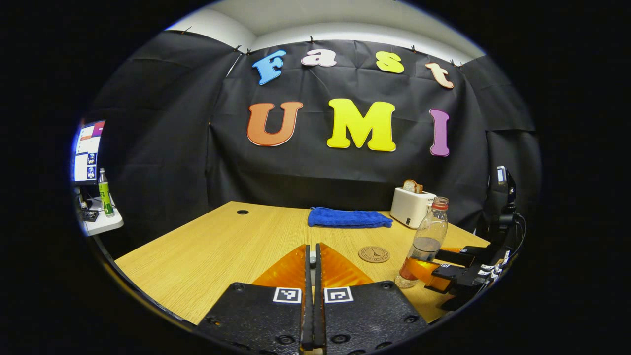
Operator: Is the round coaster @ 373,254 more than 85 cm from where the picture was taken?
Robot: no
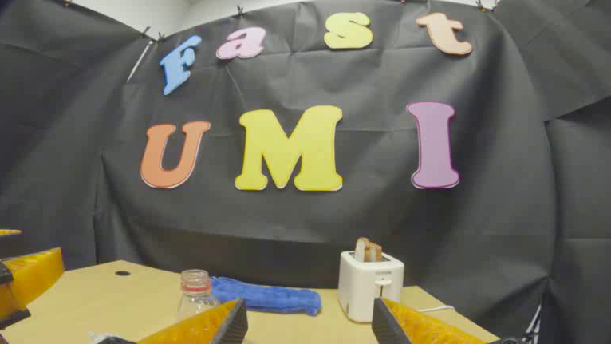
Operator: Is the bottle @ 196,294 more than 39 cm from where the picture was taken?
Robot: no
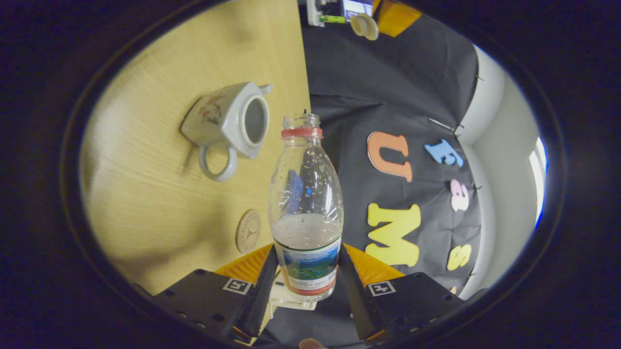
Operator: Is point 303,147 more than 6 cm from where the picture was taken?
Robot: yes
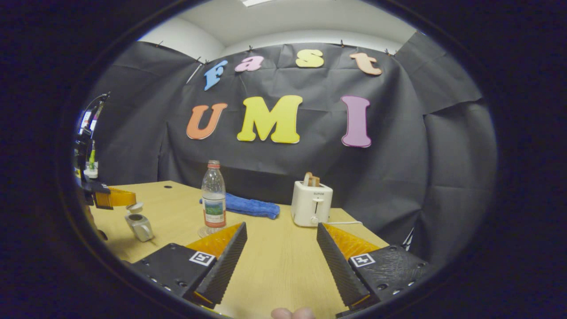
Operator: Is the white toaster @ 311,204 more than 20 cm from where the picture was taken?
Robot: yes
